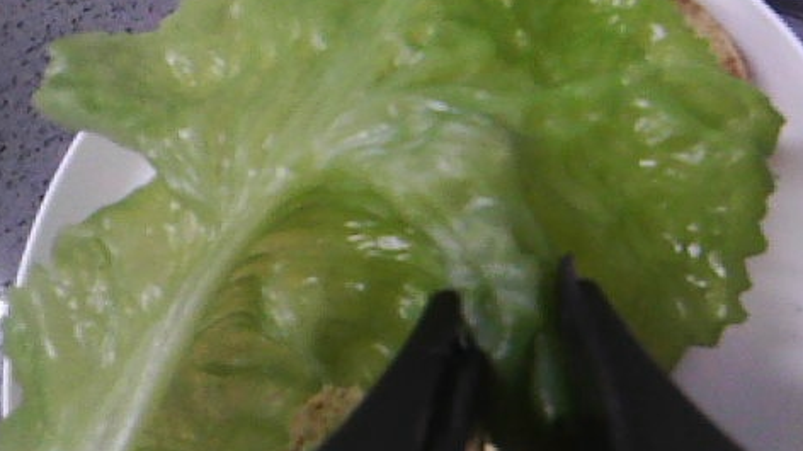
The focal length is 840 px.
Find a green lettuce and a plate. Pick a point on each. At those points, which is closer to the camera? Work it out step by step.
Green lettuce: at (380, 123), depth ≈ 11.8 cm
Plate: at (797, 380), depth ≈ 15.6 cm
Depths: 11.8 < 15.6
Closer: green lettuce
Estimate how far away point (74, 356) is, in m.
0.129
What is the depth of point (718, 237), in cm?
12.2
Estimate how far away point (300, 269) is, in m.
0.123
